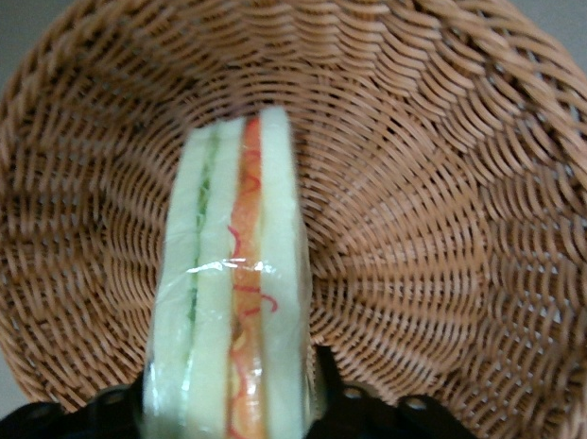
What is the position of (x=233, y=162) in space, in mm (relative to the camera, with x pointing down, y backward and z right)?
(-22, -144, -24)

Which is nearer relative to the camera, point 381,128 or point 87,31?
point 87,31

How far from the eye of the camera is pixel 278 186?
0.140 m

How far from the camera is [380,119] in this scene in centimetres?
17.5

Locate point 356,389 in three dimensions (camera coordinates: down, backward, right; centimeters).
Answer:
(5.5, -11.8, 2.1)

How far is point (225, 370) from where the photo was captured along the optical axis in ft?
0.387

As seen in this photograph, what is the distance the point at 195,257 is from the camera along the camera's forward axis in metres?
0.131

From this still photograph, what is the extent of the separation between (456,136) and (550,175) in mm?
42

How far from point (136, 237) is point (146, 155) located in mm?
47

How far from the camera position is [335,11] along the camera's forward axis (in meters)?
0.143

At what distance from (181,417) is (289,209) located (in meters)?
0.079

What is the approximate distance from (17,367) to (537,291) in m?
0.260

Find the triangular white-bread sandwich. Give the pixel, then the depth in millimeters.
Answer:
(230, 342), 120 millimeters

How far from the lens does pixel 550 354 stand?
15.7 cm

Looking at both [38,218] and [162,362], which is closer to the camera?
[162,362]

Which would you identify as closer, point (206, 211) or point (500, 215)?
point (206, 211)

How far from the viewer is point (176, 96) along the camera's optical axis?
7.36 inches

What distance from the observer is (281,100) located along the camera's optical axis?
0.591 ft
